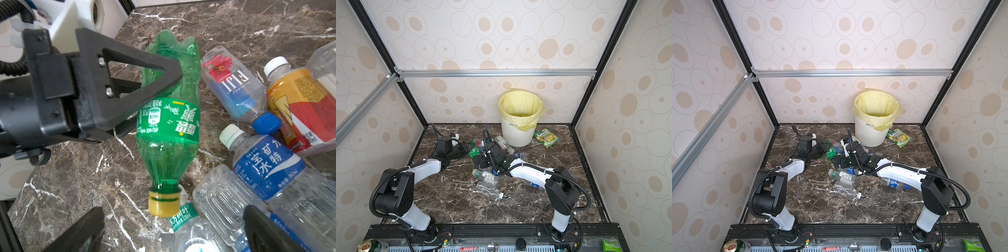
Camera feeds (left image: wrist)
The green label located at <185, 216> sits on which side of the fingers, left or right? I'm going with right.
For the green label located at <185, 216>, give the up-or-down offset from the gripper's boresight in the wrist image. A correction of 0.092 meters down.
Looking at this frame, should the TCP go left to align with the white cap located at <275, 65>? (Y/N) N
how much do we translate the arm in the plane normal to the approach direction to target the blue cap located at <267, 123> Translate 0.124 meters right and 0.008 meters up.
Specify the displacement of the fingertips to the green bottle located at <168, 127>, resolved along the gripper's left-right, up-down and forward-back axes. That's 0.002 meters left, 0.035 meters up and 0.048 meters forward.
